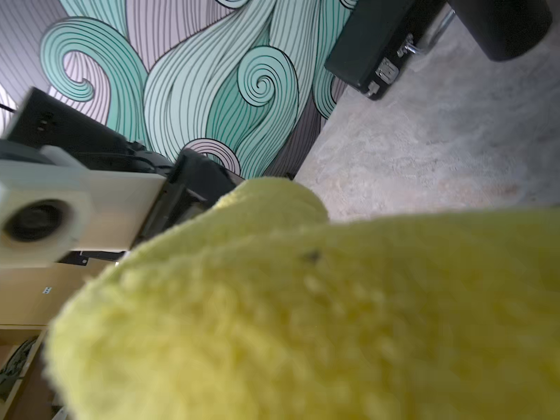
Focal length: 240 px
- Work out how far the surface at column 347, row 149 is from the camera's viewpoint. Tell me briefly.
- Around 55 centimeters.
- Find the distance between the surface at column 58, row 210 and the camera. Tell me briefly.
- Depth: 10 centimeters.
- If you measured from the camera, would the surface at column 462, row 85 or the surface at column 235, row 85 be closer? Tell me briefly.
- The surface at column 462, row 85 is in front.
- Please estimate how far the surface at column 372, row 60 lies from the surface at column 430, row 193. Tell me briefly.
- About 26 centimeters.
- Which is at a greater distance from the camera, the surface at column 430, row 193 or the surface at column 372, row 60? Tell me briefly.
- Looks like the surface at column 372, row 60.
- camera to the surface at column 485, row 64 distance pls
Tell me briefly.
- 33 centimeters.
